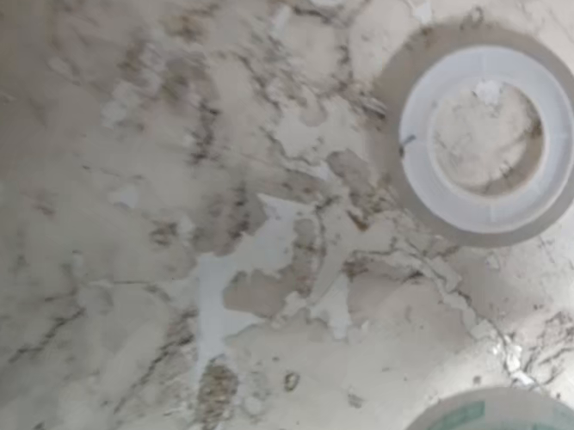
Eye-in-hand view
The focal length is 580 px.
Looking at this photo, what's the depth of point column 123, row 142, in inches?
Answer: Depth: 6.3 in.
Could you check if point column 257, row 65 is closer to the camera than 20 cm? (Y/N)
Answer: Y
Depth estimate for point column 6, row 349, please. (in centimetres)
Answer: The camera is 18.2 cm from point column 6, row 349.
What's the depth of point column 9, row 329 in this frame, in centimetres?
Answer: The depth is 18.0 cm.
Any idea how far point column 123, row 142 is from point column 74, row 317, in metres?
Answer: It comes to 0.045 m.
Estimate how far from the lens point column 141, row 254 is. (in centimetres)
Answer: Maybe 16.5 cm.
